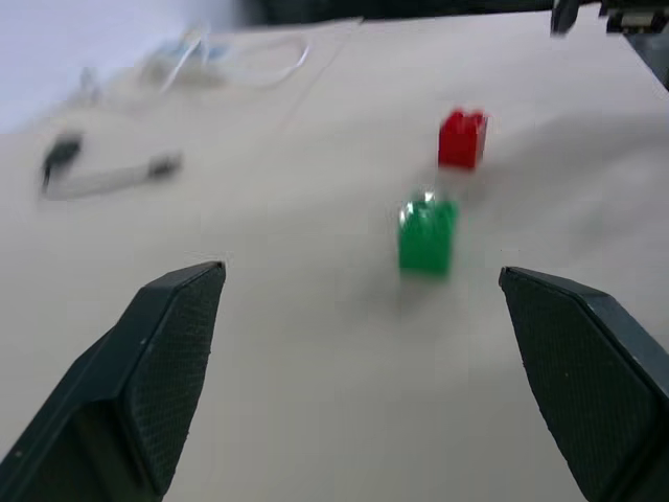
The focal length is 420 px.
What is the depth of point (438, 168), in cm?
36.5
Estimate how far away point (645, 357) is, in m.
0.06
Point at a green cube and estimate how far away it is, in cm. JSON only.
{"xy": [429, 219], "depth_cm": 25.8}
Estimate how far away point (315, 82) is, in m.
0.58
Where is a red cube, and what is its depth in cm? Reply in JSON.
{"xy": [463, 130], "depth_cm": 34.1}
